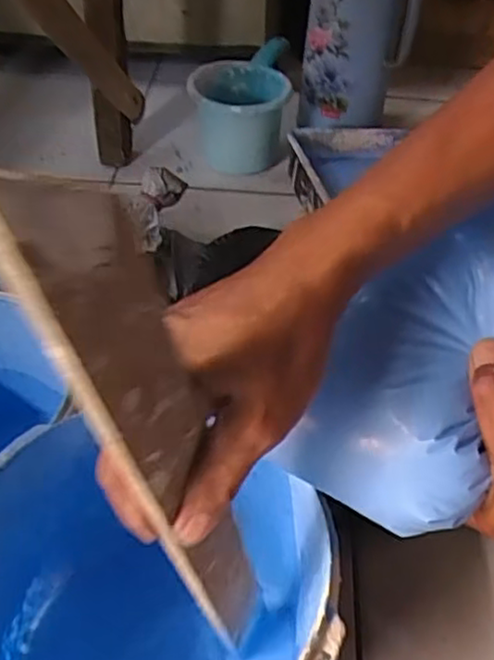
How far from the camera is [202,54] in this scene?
3.471 ft

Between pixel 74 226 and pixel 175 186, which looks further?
pixel 175 186

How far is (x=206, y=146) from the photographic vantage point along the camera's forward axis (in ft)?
2.982

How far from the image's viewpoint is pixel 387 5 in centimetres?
83.6

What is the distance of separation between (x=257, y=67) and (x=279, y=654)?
29.42 inches

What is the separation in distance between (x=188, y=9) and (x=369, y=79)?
29.9 centimetres

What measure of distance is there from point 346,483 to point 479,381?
0.298ft

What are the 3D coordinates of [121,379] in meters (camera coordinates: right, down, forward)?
(-0.036, 0.014, 0.201)

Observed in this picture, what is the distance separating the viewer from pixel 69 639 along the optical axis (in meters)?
0.504

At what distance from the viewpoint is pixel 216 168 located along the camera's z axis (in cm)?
93.6

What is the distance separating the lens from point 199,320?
255 mm

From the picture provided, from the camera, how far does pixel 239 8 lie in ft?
3.317

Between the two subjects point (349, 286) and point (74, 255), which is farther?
point (349, 286)

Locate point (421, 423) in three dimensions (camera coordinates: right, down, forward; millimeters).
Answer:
(82, 43, 313)

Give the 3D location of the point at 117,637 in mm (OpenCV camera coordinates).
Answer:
(-89, 213, 504)

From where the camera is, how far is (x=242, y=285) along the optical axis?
26.2 cm

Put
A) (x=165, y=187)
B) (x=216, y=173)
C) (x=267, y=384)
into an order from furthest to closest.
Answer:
(x=216, y=173) → (x=165, y=187) → (x=267, y=384)

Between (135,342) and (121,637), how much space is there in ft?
1.231

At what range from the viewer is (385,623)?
55.2cm

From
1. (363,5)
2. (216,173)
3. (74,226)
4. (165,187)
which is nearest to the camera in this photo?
(74,226)

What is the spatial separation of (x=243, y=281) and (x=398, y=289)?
4.03 inches

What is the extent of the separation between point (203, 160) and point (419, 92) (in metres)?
0.431
